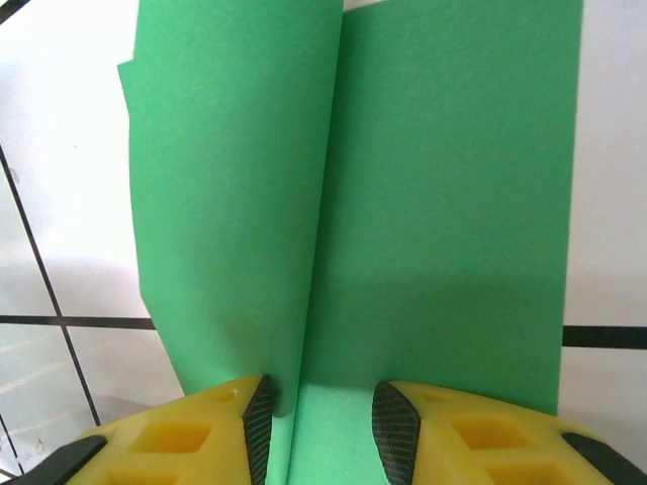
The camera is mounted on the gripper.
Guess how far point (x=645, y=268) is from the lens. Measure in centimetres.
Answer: 6 cm.
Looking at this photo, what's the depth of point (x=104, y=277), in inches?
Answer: 5 in.
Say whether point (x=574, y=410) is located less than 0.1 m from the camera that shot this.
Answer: Yes.
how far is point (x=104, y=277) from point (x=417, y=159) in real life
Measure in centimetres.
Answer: 11 cm.
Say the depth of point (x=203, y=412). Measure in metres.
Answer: 0.07 m.
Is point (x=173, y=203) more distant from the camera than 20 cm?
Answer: No.
